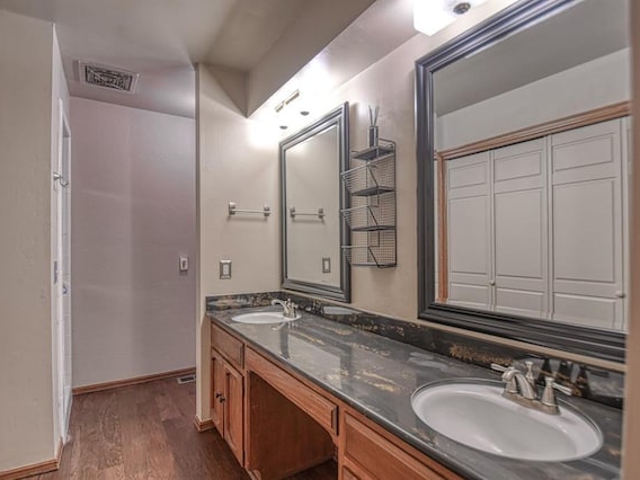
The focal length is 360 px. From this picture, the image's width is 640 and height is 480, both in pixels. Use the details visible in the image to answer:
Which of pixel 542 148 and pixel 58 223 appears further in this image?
pixel 58 223

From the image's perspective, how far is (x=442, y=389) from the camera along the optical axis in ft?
3.71

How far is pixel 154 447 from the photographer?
7.13ft

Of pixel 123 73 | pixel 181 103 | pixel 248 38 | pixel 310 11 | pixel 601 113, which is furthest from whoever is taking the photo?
pixel 181 103

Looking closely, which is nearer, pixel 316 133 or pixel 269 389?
pixel 269 389

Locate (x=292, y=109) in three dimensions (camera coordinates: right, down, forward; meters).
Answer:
(-0.18, -0.85, 2.38)

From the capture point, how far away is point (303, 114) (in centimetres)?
239

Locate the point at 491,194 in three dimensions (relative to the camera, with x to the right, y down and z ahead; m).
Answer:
(0.60, -0.16, 1.29)

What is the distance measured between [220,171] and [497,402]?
2087 mm

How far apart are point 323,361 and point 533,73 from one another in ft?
4.01

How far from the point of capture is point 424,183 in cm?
153

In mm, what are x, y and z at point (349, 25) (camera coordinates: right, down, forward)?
(123, -890, 1514)

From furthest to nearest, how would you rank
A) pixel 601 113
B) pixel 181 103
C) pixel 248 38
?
pixel 181 103 > pixel 248 38 > pixel 601 113

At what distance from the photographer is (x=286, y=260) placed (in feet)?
8.68

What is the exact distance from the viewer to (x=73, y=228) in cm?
293

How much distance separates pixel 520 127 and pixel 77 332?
11.0 ft

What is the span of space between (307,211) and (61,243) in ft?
5.40

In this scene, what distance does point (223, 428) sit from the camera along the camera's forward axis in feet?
6.97

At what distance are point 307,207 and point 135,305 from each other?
74.1 inches

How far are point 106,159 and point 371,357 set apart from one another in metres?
2.84

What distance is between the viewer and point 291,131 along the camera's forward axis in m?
2.59

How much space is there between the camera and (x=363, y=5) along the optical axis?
1.43 m

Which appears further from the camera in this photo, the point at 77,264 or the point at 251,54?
the point at 77,264
